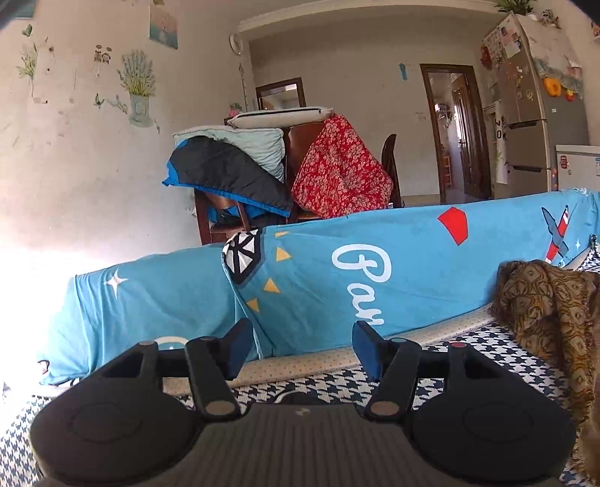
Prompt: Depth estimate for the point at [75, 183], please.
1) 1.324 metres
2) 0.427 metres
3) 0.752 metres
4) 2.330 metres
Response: 3

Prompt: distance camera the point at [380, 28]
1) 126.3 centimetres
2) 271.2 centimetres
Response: 2

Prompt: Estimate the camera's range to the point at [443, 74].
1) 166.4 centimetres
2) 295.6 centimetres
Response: 2

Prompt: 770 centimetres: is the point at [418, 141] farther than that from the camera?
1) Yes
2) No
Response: 2

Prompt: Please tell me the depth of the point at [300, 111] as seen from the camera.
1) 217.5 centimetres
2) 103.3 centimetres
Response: 2

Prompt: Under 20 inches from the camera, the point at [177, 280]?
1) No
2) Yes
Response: 2

